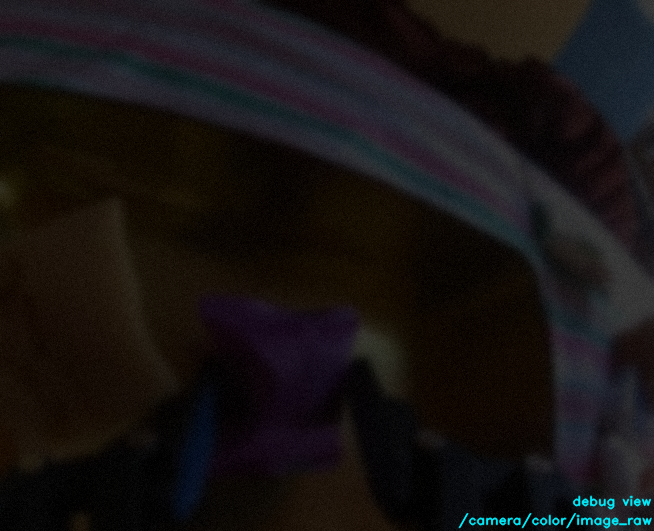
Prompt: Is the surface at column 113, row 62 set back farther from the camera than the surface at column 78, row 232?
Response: Yep

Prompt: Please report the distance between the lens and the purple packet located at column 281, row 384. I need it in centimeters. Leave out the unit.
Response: 10.0

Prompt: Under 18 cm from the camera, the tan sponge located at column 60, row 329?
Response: Yep

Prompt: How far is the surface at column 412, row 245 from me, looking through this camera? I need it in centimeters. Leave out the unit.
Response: 16.8

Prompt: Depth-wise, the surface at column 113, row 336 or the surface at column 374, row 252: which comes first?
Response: surface at column 113, row 336

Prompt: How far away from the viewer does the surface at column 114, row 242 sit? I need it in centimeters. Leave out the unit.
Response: 9.7

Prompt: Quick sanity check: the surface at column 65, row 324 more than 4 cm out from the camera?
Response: Yep

